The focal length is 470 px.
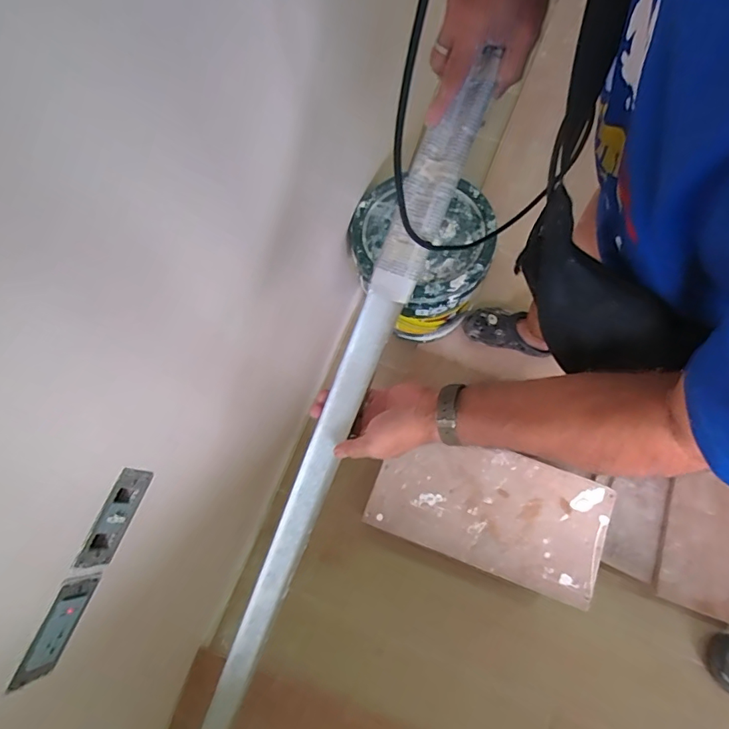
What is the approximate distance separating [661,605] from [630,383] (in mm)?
1072

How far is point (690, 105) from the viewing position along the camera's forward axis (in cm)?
18.6

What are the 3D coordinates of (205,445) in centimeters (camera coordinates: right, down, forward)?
(-25.4, 13.1, 75.1)

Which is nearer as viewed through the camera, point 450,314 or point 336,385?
point 336,385

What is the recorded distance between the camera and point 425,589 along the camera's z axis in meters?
1.03

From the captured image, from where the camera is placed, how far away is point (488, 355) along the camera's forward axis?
1251mm

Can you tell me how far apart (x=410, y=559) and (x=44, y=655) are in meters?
0.71

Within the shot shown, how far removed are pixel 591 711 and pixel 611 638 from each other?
0.544 ft

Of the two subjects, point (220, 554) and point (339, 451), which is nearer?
point (339, 451)

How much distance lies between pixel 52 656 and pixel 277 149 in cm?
64.3

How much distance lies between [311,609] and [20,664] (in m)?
0.58

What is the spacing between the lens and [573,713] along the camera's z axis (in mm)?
1035

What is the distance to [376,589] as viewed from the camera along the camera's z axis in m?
1.00

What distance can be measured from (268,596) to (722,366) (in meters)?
0.54

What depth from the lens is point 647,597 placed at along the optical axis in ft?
3.62

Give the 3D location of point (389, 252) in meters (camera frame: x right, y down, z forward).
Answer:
(0.025, -0.109, 0.462)

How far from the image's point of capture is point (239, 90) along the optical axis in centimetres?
51.4

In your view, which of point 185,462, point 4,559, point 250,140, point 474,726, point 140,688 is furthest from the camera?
point 474,726

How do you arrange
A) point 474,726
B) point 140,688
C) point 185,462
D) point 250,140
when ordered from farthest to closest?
point 474,726 → point 140,688 → point 185,462 → point 250,140

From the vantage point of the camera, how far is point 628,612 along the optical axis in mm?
1092

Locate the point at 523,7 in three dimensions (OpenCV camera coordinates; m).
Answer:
(0.127, -0.282, 0.382)

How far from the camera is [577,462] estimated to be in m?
0.37

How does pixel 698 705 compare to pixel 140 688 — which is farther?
pixel 698 705
